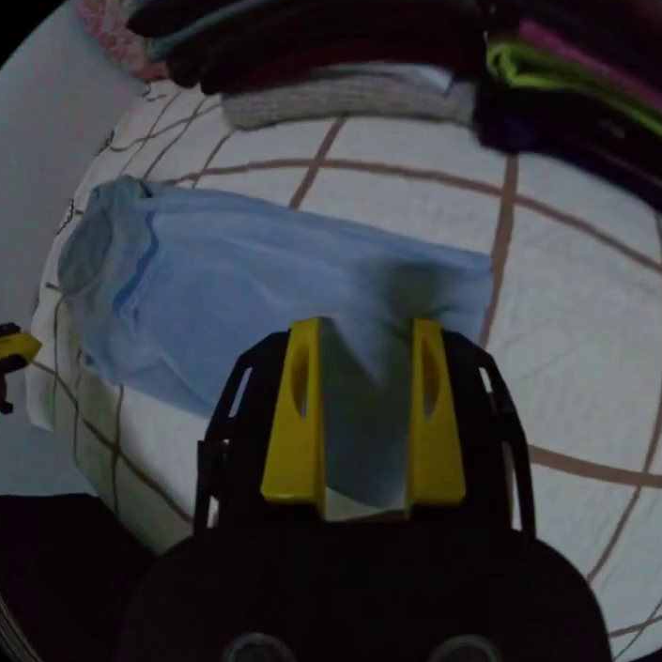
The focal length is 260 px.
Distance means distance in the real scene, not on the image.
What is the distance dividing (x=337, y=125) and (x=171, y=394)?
405mm

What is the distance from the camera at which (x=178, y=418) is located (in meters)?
0.289

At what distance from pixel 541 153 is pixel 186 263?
45.4 cm

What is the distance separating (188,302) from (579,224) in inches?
17.53

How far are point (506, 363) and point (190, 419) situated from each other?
0.338 m

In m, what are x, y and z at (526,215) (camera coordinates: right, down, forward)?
(0.191, -0.124, 0.208)

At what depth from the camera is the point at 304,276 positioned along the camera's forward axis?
25.1 cm

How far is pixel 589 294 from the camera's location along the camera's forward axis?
0.172 meters

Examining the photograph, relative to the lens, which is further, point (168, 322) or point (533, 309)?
point (168, 322)

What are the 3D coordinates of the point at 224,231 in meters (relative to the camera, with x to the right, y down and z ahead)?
(-0.128, -0.119, 0.297)

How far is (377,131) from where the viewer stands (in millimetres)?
285

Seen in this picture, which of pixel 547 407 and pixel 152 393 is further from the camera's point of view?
pixel 152 393

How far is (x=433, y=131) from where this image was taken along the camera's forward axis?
0.858ft

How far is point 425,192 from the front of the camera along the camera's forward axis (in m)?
0.245

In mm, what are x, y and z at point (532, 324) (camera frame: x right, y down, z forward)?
(174, -10, 187)

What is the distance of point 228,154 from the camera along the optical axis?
1.212 ft

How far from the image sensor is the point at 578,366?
164 mm

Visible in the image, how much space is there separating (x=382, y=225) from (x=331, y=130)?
18.6 centimetres

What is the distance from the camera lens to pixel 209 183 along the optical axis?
0.360 meters

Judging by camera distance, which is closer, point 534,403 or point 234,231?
point 534,403

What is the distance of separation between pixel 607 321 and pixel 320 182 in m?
0.339
